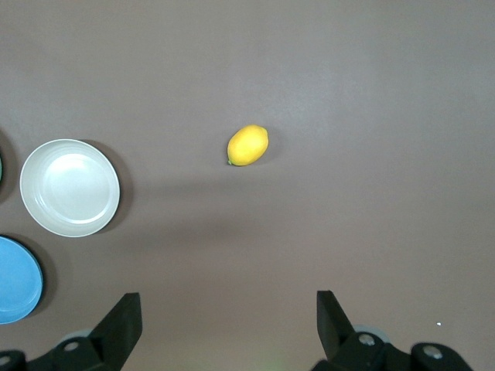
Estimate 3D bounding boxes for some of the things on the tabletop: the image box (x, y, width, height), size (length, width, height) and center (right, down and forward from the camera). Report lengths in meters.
white plate: [20, 139, 100, 98]; [0.192, 0.189, 0.021]; [-0.353, 0.007, 0.599] m

